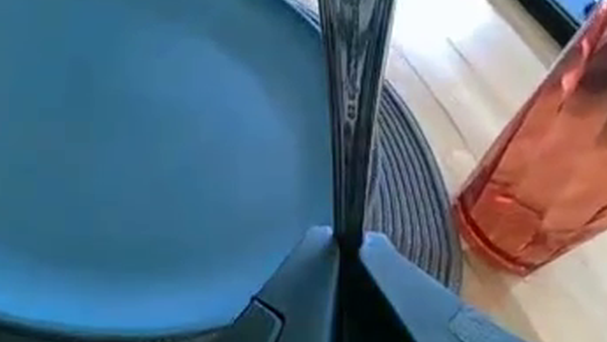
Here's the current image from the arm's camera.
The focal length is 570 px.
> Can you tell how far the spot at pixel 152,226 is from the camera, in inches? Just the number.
9.0
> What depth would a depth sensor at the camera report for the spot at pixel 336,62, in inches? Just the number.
3.7
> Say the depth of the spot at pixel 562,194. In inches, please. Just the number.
10.6
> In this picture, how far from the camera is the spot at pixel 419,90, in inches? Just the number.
15.6
